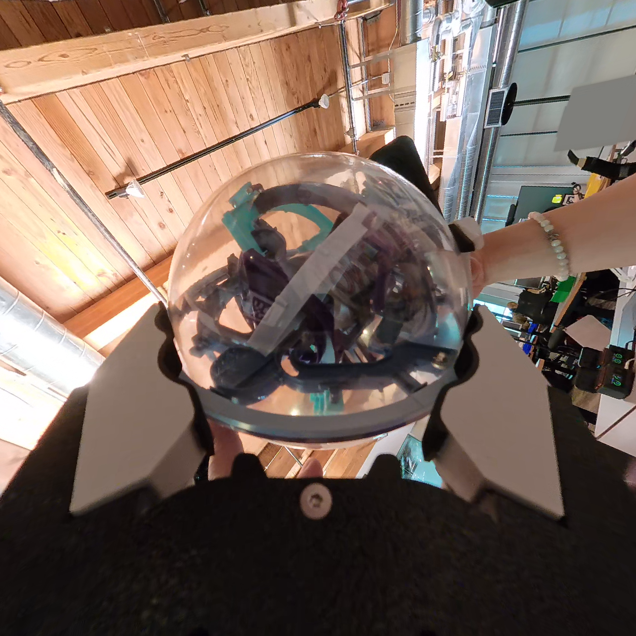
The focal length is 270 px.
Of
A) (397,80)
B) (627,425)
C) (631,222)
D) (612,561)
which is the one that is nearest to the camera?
(612,561)

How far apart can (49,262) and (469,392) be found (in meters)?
2.511

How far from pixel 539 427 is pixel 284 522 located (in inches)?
2.59

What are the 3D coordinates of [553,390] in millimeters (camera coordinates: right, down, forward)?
(69, 21, 78)

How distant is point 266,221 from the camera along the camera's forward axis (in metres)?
0.109

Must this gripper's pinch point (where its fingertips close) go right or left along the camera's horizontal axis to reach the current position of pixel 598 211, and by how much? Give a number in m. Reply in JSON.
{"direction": "right", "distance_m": 0.205}

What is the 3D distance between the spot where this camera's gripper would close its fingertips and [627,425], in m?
0.880

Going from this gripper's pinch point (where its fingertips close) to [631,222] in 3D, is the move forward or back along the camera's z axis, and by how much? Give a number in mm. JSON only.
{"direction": "forward", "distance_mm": 31}

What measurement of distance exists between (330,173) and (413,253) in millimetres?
50

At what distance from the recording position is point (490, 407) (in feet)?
0.237

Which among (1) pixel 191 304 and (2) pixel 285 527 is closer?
(2) pixel 285 527

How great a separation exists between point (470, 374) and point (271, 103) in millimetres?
3272

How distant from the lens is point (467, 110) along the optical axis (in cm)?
466.2

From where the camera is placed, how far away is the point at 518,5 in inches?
174.35

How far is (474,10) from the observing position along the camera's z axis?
3444mm

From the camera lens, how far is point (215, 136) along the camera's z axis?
7.485 feet

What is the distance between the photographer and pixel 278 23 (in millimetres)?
2007

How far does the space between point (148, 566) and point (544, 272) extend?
295mm

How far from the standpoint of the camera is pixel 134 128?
1.867 metres

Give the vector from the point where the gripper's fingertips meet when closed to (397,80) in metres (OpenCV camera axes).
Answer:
(0.867, -2.584, 2.764)

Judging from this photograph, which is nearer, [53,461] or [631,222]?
[53,461]

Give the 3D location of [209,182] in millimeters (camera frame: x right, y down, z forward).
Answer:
(-963, -1197, 2361)

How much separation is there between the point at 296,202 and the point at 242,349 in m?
0.063

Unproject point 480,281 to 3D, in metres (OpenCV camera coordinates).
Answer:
(0.141, -0.032, 0.233)

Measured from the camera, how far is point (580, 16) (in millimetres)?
4851

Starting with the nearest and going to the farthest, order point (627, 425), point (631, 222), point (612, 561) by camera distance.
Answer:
point (612, 561) → point (631, 222) → point (627, 425)

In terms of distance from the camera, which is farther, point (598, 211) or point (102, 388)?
point (598, 211)
